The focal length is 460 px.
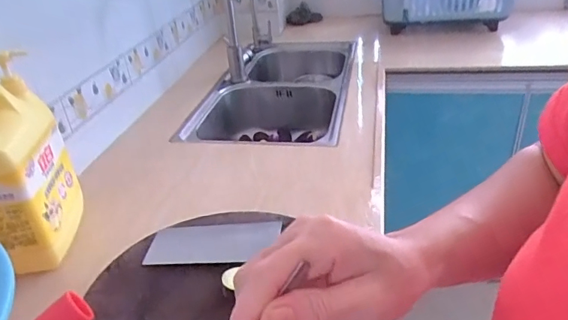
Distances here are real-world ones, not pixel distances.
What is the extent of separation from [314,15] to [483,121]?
747 mm

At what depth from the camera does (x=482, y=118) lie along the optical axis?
47.62 inches

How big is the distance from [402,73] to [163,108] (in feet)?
2.174

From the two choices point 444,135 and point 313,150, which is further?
point 444,135

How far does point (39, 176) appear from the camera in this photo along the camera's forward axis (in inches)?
25.36

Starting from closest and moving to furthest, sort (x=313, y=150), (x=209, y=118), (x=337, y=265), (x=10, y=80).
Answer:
(x=337, y=265), (x=10, y=80), (x=313, y=150), (x=209, y=118)

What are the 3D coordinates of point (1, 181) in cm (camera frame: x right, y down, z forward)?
(-36.2, 2.8, 58.6)

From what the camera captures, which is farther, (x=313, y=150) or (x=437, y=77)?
(x=437, y=77)

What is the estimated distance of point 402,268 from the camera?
10.09 inches

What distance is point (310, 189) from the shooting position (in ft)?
2.557

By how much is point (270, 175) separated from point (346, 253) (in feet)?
1.859

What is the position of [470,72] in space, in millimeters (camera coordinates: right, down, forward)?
(501, -236, 1229)

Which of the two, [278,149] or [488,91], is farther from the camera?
[488,91]

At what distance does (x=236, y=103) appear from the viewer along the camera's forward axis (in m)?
1.224

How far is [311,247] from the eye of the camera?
237 mm

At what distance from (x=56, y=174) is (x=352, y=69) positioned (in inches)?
33.75

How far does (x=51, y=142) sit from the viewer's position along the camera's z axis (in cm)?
69.1

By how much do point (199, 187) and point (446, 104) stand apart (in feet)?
2.471

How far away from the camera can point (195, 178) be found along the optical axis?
0.785 metres

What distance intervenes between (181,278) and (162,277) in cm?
2.8

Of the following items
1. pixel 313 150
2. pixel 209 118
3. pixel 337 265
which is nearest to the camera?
pixel 337 265

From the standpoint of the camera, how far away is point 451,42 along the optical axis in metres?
1.377

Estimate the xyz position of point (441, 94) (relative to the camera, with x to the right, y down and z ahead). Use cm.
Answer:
(42.0, -17.3, 121.8)
